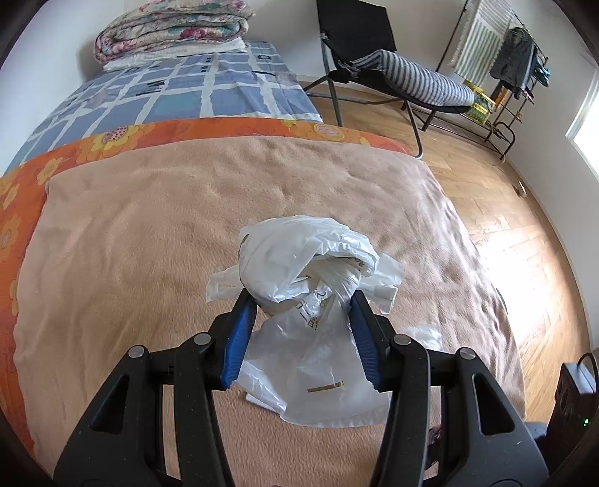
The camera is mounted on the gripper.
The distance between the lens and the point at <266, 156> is 28.3 centimeters.
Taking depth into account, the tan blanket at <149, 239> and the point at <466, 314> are 36.6 centimeters apart.
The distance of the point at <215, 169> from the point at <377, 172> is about 22.6 centimeters.
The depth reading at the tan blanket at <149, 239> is 18.4 centimeters.
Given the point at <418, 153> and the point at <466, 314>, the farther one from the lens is the point at <418, 153>.
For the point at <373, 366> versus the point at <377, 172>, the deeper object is the point at <377, 172>.
